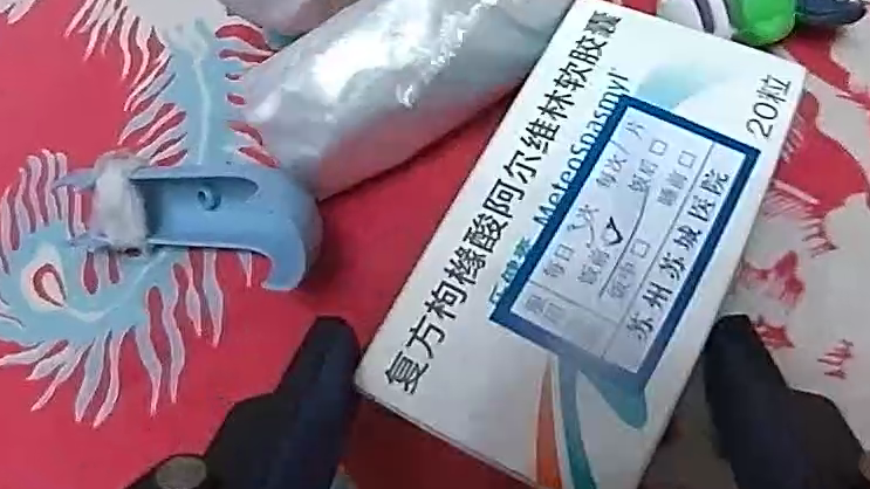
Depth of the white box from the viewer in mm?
113 millimeters
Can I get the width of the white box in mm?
49 millimeters
